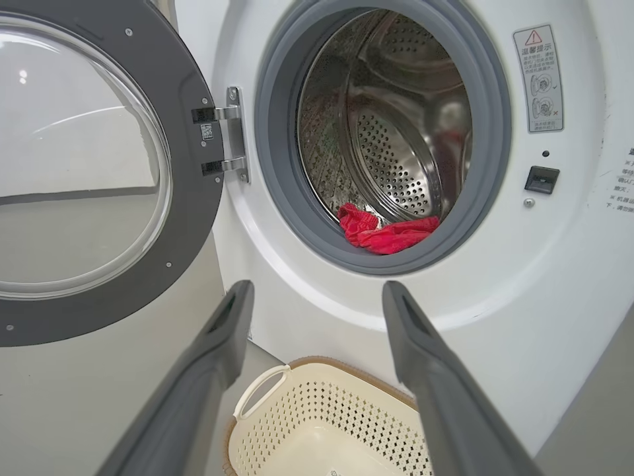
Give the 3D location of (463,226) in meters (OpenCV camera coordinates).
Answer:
(0.153, -0.012, 0.346)

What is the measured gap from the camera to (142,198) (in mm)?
438

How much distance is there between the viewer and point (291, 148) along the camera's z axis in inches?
21.04

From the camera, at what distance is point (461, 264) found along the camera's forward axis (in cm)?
36.6

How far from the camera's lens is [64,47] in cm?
34.0

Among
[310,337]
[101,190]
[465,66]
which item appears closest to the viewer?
[465,66]

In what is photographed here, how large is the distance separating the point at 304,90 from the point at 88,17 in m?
0.28

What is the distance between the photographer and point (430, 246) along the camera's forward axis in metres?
0.38

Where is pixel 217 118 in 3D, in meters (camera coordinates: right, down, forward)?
(-0.146, -0.173, 0.480)

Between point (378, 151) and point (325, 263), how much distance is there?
39.8 cm

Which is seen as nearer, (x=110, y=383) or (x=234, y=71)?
(x=234, y=71)

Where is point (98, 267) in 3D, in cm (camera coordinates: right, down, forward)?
(-29.6, 3.9, 42.5)

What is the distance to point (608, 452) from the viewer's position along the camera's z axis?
512 mm

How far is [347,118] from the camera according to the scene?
0.80m

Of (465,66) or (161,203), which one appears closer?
(465,66)

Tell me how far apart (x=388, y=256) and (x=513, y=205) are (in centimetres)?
15.3

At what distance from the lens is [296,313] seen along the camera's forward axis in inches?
22.03

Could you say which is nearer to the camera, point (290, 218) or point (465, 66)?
point (465, 66)

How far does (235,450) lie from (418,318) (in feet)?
1.44

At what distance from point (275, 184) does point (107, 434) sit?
0.54 m

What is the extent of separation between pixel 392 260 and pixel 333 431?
1.123 ft

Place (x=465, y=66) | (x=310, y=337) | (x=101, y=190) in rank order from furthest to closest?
(x=310, y=337) > (x=101, y=190) > (x=465, y=66)

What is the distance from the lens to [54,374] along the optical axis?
0.66 metres
